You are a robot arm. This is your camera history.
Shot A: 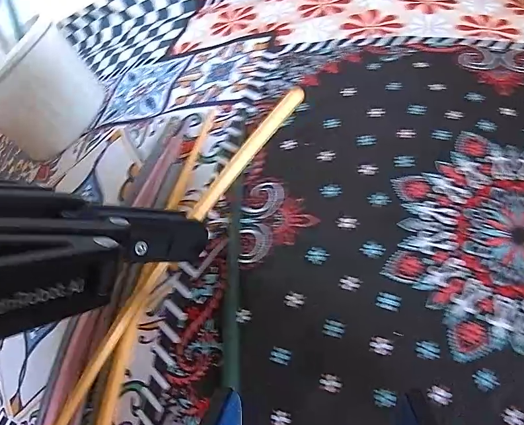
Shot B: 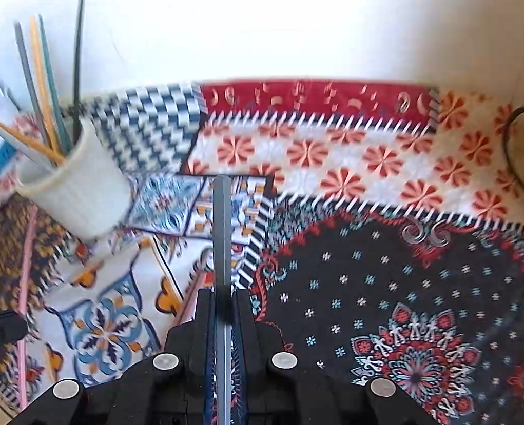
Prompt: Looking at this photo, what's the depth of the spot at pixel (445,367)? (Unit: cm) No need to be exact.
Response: 18

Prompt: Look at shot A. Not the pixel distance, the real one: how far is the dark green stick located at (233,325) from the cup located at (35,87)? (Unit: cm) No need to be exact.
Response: 22

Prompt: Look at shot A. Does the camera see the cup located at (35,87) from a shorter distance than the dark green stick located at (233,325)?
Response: No.

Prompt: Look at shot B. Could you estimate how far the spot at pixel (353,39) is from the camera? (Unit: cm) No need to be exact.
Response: 25

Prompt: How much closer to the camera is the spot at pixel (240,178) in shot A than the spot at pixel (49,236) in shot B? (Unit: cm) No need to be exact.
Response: 9

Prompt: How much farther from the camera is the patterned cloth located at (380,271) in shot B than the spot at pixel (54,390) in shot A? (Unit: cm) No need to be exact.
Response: 5

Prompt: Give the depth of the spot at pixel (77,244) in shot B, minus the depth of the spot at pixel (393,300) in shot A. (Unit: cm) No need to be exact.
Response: 14

